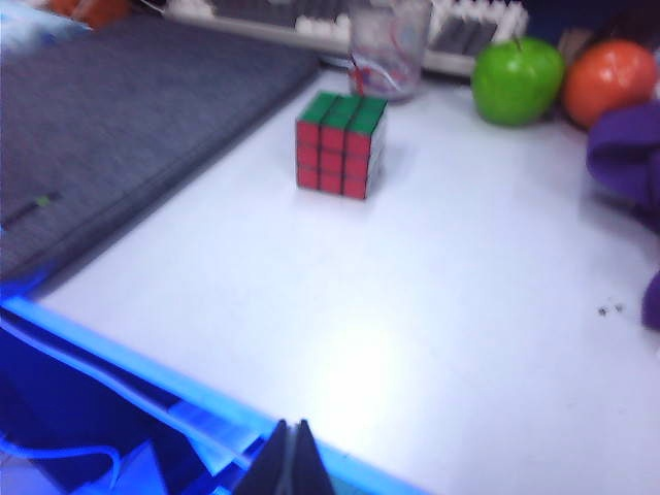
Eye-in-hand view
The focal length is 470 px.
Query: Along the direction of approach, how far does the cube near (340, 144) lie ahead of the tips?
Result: About 26.0 centimetres
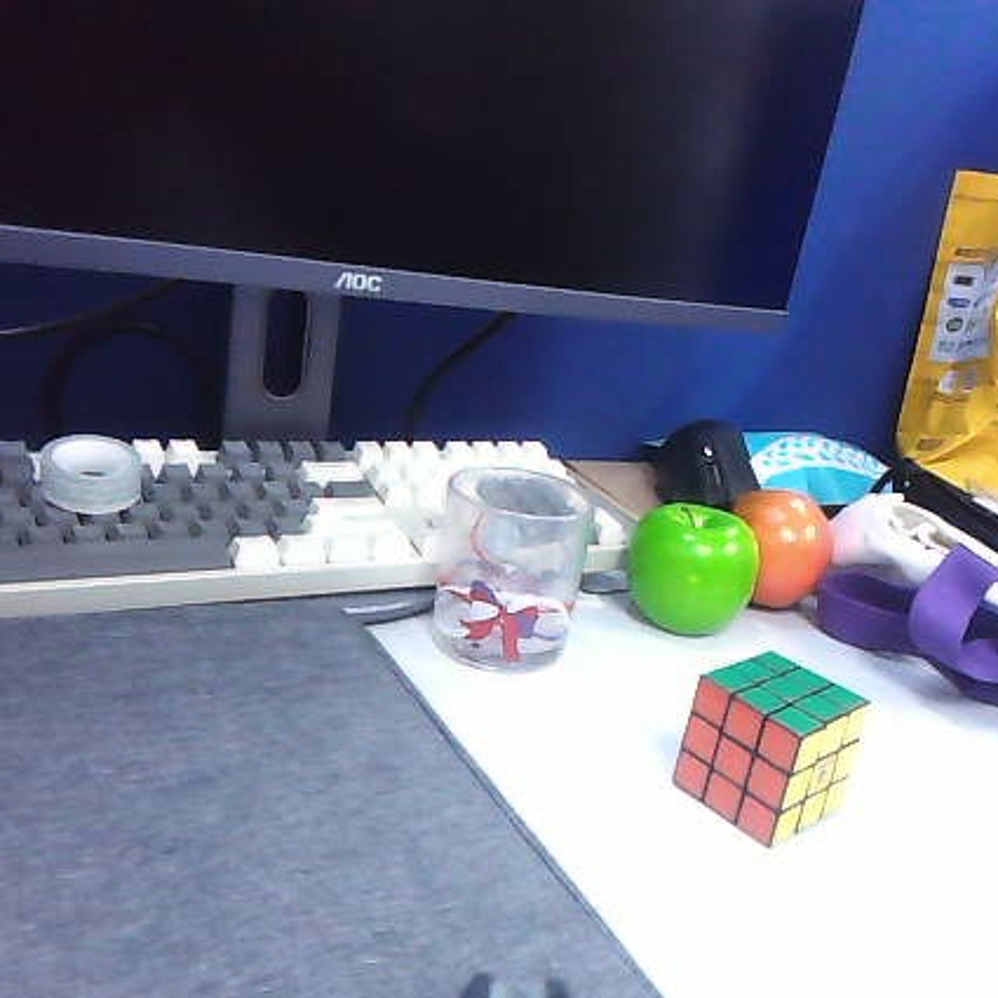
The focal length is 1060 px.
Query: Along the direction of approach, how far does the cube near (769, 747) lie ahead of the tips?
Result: About 29.0 centimetres
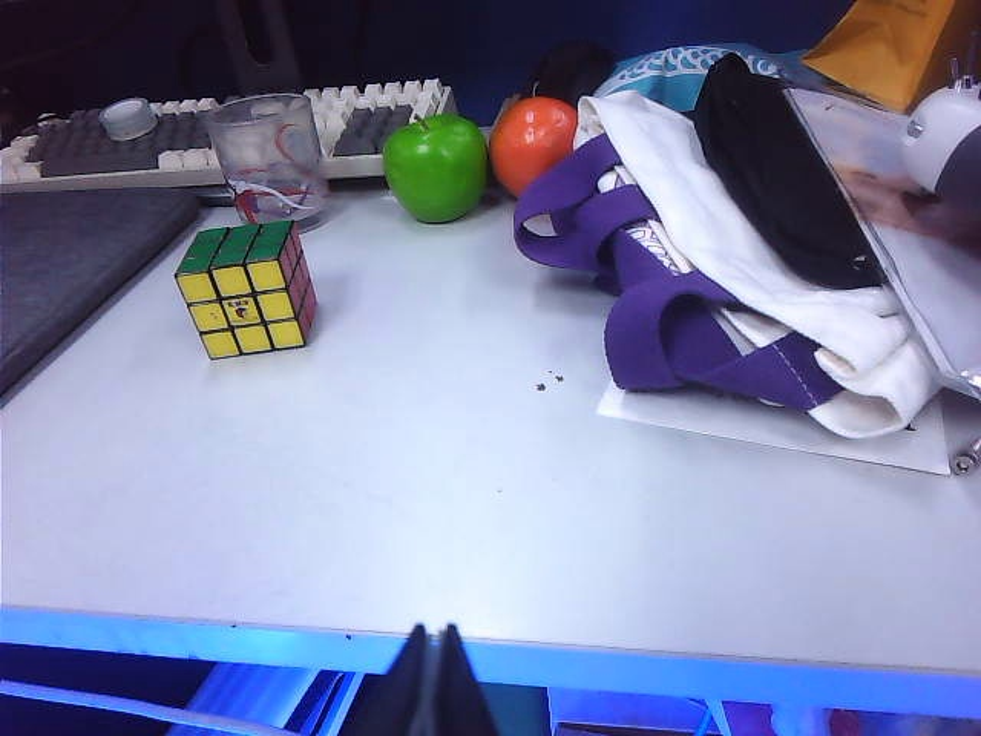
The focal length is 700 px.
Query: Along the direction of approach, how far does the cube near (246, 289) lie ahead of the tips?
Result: About 28.6 centimetres
